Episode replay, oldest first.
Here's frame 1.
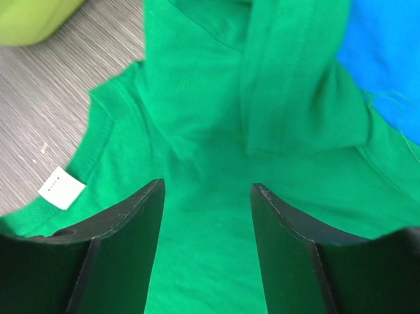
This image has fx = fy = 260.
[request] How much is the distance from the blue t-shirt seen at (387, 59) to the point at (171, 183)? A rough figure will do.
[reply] About 173 mm.
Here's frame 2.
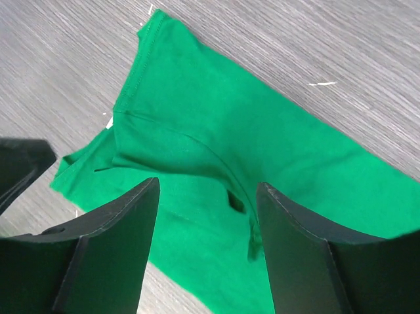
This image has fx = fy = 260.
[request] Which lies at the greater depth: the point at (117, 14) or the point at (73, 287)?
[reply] The point at (117, 14).
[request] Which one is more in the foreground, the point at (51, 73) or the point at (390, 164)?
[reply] The point at (390, 164).
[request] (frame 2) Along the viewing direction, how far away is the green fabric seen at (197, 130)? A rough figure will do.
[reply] About 248 mm.
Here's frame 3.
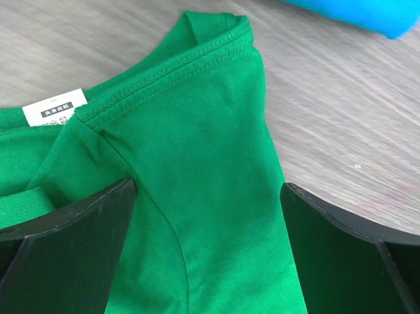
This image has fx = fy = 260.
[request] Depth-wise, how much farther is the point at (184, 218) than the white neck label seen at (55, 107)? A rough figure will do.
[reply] About 21 mm.
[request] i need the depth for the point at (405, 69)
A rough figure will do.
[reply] About 196 mm.
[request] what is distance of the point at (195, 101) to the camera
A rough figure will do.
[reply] About 150 mm.
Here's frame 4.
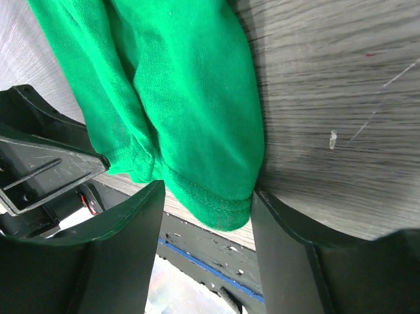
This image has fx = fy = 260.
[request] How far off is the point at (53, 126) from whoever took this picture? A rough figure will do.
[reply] About 236 mm.
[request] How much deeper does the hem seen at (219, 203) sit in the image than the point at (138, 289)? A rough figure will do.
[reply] About 40 mm.
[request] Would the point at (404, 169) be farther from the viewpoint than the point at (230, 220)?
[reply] No.
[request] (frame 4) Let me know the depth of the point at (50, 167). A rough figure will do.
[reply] About 203 mm.
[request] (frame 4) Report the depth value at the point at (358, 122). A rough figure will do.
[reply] About 90 mm.
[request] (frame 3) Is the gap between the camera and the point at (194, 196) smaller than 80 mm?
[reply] No.
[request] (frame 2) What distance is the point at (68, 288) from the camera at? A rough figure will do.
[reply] About 61 mm.
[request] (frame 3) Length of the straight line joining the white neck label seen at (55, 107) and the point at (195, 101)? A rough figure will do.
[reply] About 76 mm.
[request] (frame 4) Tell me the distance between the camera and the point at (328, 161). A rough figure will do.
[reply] About 106 mm.
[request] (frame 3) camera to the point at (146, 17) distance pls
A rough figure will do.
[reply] About 144 mm.
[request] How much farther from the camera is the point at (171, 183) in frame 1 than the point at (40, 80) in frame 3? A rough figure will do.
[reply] 85 mm.
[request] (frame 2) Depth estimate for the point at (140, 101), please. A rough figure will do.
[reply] About 254 mm.
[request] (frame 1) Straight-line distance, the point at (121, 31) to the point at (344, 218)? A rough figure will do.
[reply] About 253 mm.
